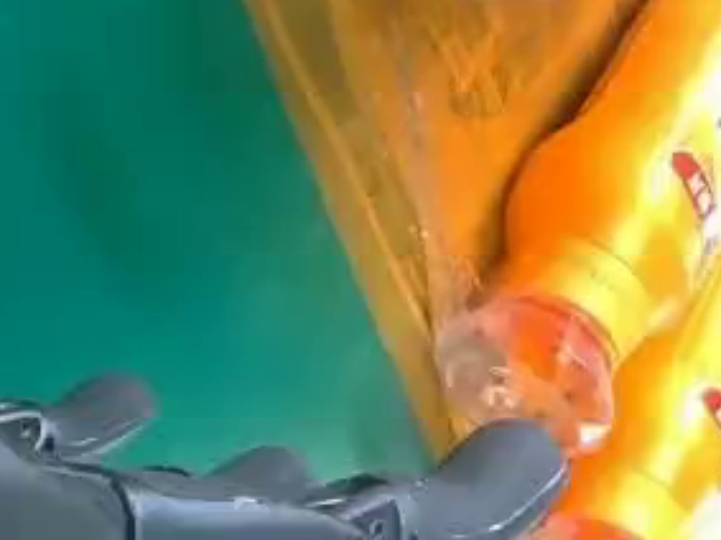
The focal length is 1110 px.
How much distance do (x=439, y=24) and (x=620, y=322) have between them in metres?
0.13

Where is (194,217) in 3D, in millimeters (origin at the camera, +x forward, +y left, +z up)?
(307, 47, 15)

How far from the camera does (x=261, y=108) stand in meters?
0.32

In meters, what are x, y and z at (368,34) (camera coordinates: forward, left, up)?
(0.349, -0.002, 0.076)

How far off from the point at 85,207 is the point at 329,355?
125 millimetres

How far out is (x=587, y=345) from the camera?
39.8 cm

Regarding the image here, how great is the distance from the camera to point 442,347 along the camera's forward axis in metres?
0.42

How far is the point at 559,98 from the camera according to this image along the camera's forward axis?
462mm

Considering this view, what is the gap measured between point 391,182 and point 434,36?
0.172 feet

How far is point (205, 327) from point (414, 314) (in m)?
0.11

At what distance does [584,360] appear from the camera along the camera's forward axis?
1.301 ft

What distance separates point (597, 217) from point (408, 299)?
7.9 cm

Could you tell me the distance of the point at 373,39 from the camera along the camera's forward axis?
0.35 meters

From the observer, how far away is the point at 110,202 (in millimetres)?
280

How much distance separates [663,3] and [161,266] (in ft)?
0.94

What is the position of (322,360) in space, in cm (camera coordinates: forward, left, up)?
(37.3, 1.4, -3.0)

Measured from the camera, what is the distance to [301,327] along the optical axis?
35.9 cm

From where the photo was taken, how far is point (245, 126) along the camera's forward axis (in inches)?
12.39
